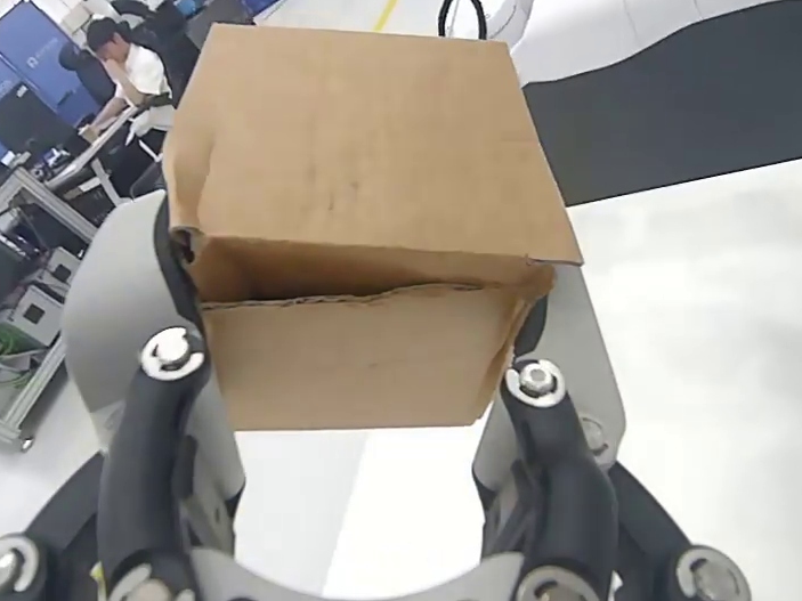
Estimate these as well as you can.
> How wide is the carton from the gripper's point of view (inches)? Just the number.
3
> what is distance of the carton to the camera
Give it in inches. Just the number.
4
